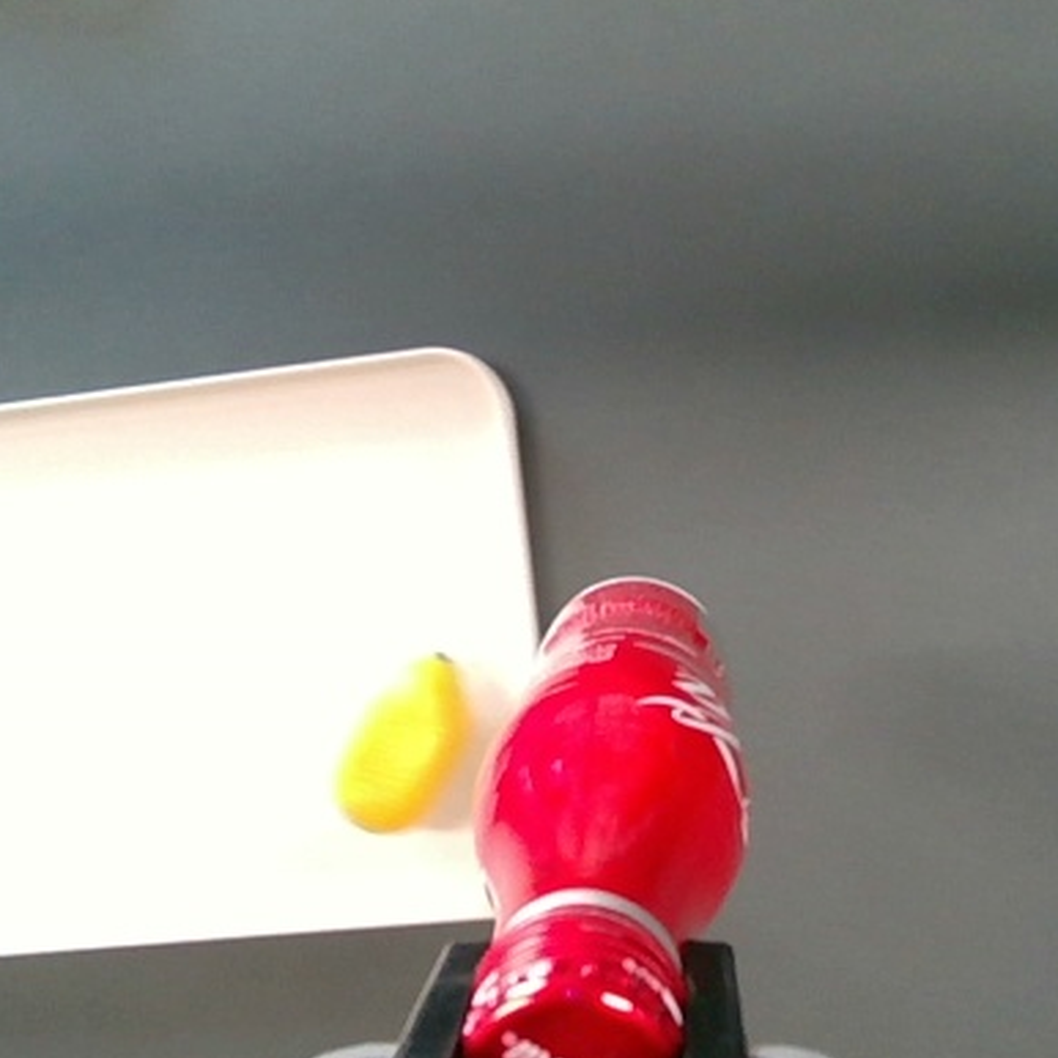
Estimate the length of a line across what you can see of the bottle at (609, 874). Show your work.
True size ≈ 4.0 cm
Edges: (479, 866), (734, 882)
Size in pixels = √((734 − 479)² + (882 − 866)²) = 256 px
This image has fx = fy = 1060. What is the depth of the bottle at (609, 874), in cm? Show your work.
Depth = focal length × true size / size in pixels = 1060 × 4.0 / 256 = 16.6 cm
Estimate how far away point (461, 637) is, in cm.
49.6
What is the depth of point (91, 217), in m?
0.501
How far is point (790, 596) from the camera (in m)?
0.487
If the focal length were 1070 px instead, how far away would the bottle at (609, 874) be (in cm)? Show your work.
Depth = focal length × true size / size in pixels = 1070 × 4.0 / 256 = 16.7 cm
